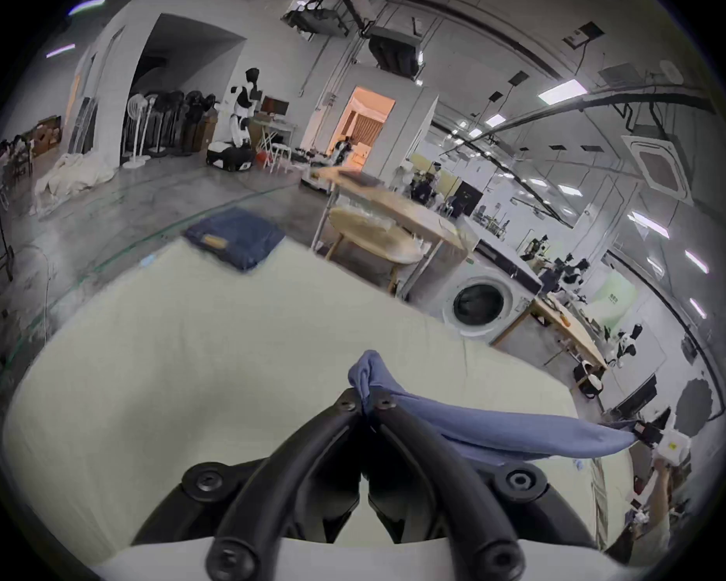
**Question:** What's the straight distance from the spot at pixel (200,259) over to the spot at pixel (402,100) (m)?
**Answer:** 6.154 m

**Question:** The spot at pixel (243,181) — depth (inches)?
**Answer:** 95.5 in

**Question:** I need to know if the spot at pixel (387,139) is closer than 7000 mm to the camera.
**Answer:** yep

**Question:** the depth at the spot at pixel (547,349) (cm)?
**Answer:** 279.0 cm

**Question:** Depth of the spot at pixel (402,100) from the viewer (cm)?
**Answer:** 419.1 cm

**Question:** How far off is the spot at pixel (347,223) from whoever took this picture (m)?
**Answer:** 1.513 m

